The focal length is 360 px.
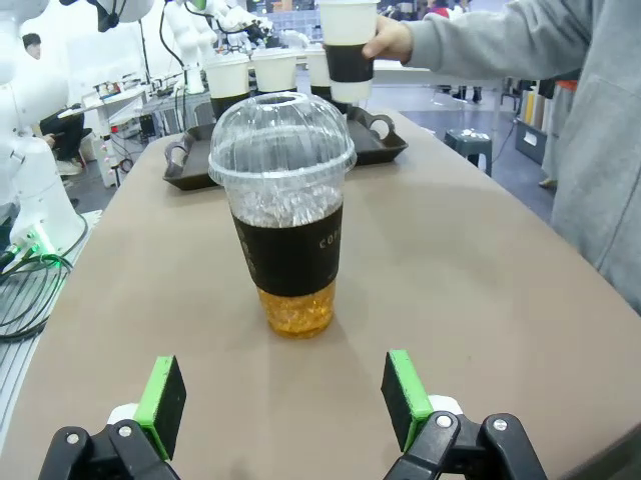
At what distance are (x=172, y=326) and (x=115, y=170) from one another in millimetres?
2370

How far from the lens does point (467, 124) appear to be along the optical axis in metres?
3.682

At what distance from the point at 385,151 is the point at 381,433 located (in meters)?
0.423

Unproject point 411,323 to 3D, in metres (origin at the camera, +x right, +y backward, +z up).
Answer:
(0.074, -0.286, -0.061)

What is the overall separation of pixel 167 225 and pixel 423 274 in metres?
0.319

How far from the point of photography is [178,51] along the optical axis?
1.996 m

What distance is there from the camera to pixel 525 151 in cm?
290.0

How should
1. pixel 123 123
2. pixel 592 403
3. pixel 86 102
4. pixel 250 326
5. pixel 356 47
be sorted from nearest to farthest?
pixel 592 403
pixel 250 326
pixel 356 47
pixel 86 102
pixel 123 123

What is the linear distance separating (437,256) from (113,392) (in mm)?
321

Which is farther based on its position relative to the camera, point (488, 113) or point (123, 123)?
point (488, 113)

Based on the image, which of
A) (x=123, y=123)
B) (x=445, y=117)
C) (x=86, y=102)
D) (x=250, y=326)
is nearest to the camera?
(x=250, y=326)

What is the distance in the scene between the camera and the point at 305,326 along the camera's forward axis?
10.70 inches

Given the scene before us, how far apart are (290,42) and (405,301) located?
7.849 feet

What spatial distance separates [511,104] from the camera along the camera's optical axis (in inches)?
167.71

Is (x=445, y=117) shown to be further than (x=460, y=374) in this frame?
Yes

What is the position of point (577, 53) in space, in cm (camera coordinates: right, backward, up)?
(35.5, -35.9, 27.1)

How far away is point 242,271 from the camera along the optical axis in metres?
0.356

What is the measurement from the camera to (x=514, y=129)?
3.311m

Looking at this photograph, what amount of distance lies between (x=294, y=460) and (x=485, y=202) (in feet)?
1.282

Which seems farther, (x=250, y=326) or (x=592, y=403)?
(x=250, y=326)

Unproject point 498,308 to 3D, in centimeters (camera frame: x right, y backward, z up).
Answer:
(15.5, -29.0, -5.2)

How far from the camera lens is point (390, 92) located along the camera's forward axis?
182.90 inches

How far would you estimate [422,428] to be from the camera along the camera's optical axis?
0.086 metres
